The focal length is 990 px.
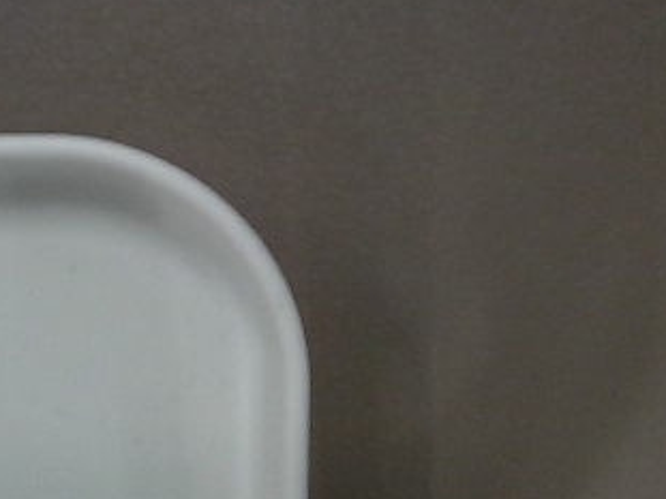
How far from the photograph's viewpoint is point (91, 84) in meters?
0.140

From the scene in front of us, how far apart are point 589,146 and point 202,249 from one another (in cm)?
5.9

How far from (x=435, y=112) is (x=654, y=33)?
0.033 m

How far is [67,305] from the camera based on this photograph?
0.464 feet

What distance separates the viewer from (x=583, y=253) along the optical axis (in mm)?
155

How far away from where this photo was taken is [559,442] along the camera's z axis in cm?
16.0

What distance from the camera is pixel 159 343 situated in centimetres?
14.5

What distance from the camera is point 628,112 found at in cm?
15.2

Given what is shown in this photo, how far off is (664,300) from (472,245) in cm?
3.1

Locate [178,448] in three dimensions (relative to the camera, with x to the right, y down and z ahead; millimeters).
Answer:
(-23, 30, 147)

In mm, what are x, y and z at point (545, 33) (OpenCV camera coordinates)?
(30, -31, 148)

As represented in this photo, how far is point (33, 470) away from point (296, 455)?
0.129ft

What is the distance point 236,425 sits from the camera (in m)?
0.148

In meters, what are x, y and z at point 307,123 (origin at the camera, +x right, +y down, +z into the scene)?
(-0.004, -0.018, 0.145)

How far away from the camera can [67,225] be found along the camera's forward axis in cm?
14.0

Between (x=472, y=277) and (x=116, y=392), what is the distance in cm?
5.6

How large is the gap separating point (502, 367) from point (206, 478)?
4.8 centimetres

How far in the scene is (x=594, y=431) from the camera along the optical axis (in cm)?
16.0
